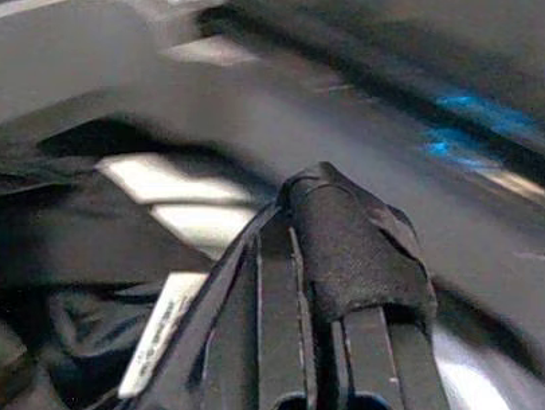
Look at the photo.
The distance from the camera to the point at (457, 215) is 277 mm.
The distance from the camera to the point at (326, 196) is 93 mm.
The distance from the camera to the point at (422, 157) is 277 mm.
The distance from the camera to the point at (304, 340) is 71 mm.
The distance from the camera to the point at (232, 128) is 341 mm.
